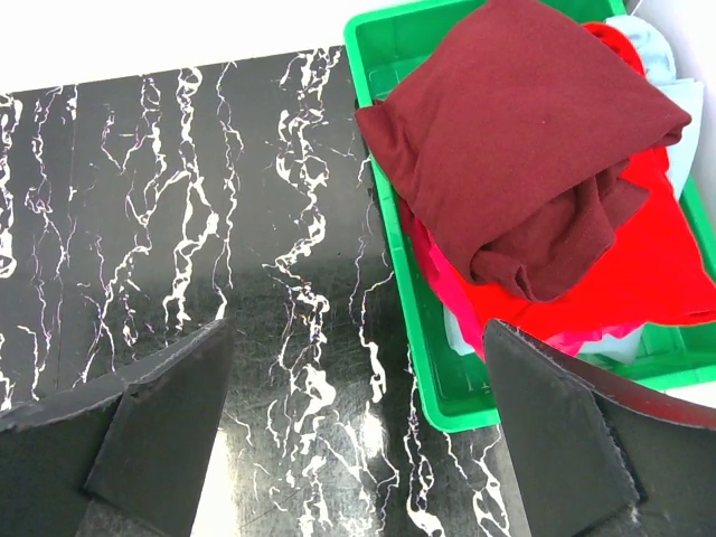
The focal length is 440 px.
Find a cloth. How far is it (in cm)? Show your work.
Position in the image: (506, 140)
Edges: (434, 235), (603, 45)
Apparent span = √((603 - 434)² + (235 - 45)²) = 254 px
Actual span ≈ 17.3 cm
Distance = focal length × actual span / apparent span = 440 × 17.3 / 254 = 30.0 cm
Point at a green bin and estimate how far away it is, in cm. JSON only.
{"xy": [388, 41], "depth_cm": 42.5}
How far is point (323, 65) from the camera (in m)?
0.46
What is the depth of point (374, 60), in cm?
44.3
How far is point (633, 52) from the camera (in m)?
0.35
